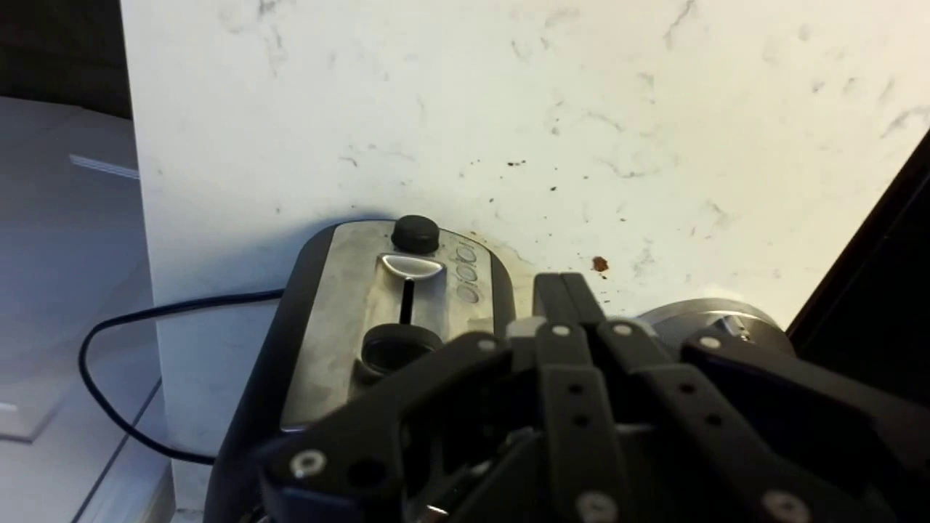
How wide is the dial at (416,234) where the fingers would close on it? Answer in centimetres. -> Approximately 2.7 centimetres.
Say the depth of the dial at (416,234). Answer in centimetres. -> Depth: 31.5 centimetres.
